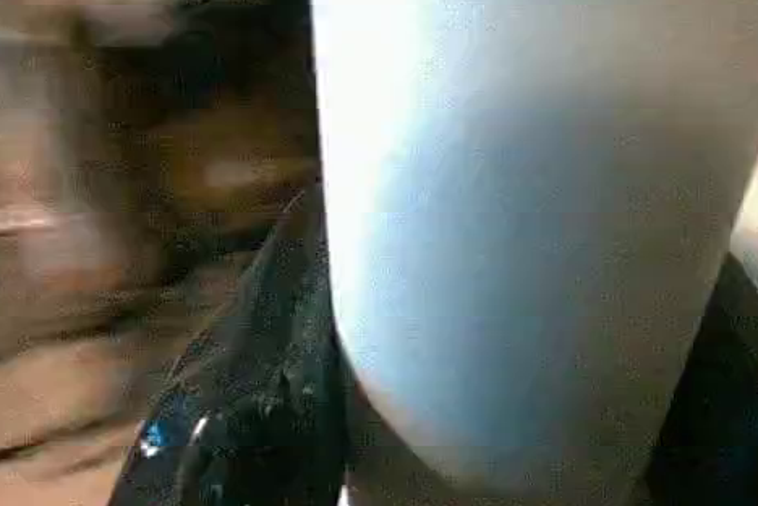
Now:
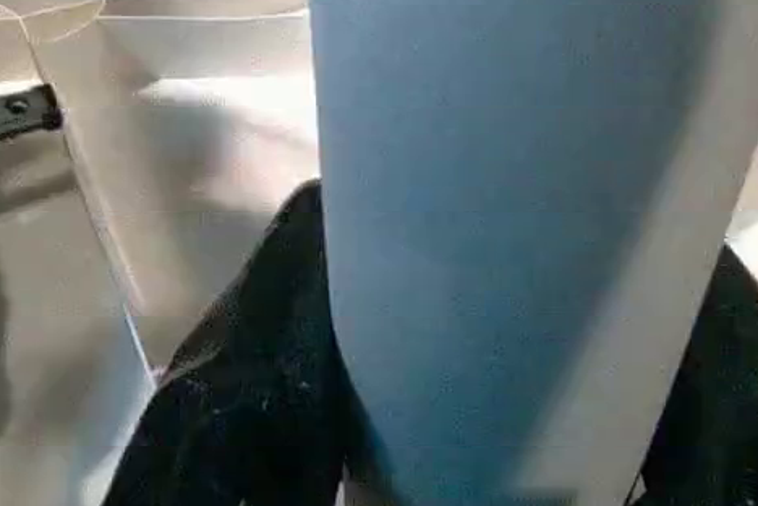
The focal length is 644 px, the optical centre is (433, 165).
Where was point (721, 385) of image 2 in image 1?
on the gripper
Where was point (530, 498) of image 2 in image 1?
out of view
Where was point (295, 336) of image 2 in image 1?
on the gripper
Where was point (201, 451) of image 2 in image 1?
on the gripper
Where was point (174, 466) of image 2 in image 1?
on the gripper
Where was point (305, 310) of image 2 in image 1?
on the gripper
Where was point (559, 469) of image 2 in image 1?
out of view
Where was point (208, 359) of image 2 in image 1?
on the gripper
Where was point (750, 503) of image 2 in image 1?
out of view
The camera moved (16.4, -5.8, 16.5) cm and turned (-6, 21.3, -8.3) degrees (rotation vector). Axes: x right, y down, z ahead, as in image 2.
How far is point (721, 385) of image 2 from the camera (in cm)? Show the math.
Same point in image 1: it moves with the camera, so can't triangulate
Depth by eye ≈ 6.2 cm
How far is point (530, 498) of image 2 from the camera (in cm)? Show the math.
Same point in image 1: out of view, so can't triangulate
Depth by eye ≈ 6.8 cm
